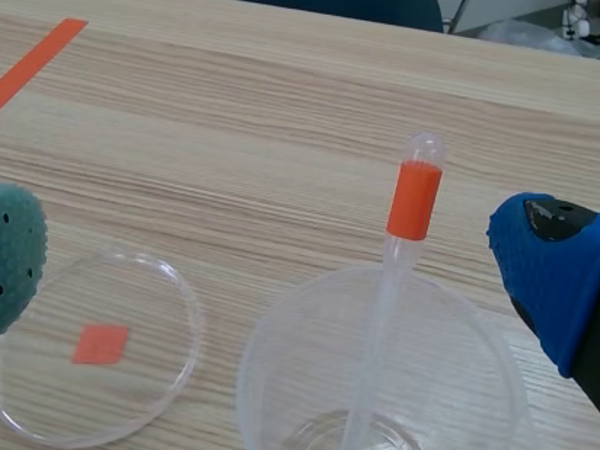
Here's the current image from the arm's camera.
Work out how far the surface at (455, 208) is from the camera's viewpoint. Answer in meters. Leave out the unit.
0.315
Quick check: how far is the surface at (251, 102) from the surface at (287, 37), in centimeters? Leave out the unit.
8.0
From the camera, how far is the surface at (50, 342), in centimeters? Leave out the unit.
26.2
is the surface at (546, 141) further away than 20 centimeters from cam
Yes
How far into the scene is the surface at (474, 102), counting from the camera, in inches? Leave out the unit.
14.7
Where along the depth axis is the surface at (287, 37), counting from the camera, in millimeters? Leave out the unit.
419
